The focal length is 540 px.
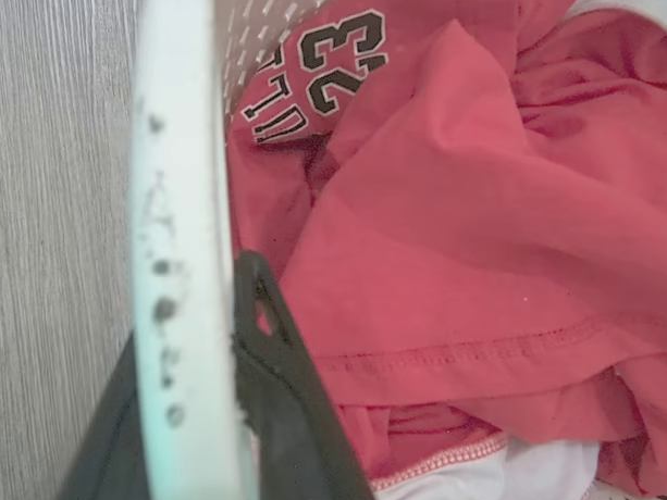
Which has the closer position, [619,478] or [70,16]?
[619,478]

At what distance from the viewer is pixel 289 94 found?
17.8 centimetres

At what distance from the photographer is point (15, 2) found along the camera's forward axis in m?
0.332

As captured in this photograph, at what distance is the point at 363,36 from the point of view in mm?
174

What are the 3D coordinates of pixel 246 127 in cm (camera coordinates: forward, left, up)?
(17.9, 3.0, 4.3)

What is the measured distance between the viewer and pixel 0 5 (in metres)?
0.329

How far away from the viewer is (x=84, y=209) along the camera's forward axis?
351 millimetres

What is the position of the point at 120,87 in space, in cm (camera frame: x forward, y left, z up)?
(35.6, 15.3, 11.8)

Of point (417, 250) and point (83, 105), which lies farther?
point (83, 105)

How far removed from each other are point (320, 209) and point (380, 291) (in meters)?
0.030

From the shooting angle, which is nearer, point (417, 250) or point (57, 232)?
point (417, 250)

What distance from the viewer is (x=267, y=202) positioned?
0.182 metres

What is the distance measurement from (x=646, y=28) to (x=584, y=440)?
0.488 feet

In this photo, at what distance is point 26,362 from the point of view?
347 millimetres

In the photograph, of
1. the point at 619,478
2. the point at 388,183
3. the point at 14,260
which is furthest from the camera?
the point at 14,260

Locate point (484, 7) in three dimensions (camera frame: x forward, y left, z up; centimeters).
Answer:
(17.8, -4.9, 8.0)

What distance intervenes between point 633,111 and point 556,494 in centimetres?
13.2

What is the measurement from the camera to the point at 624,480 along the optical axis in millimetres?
217

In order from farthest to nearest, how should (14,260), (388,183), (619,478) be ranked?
(14,260) > (619,478) > (388,183)

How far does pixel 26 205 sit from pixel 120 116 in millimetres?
92

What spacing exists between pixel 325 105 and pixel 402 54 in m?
0.030

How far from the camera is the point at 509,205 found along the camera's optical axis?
15.2 centimetres
